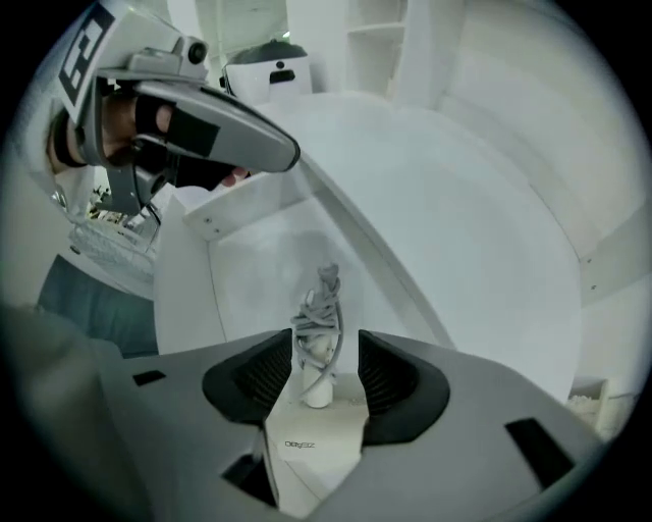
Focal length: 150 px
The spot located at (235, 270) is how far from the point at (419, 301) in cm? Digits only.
26.1

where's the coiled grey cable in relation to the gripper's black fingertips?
between them

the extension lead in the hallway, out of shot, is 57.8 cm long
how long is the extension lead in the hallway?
the extension lead in the hallway is 57.8 cm long.

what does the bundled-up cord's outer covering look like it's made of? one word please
plastic

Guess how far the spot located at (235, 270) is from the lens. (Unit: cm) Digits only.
23.8

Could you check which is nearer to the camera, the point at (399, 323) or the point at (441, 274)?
point at (441, 274)

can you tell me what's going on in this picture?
a gripper with black fingertips is at a bundled grey cable over an open white drawer or bin, with a person's hand in a second grey device at the upper left.

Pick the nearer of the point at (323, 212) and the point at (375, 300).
point at (375, 300)

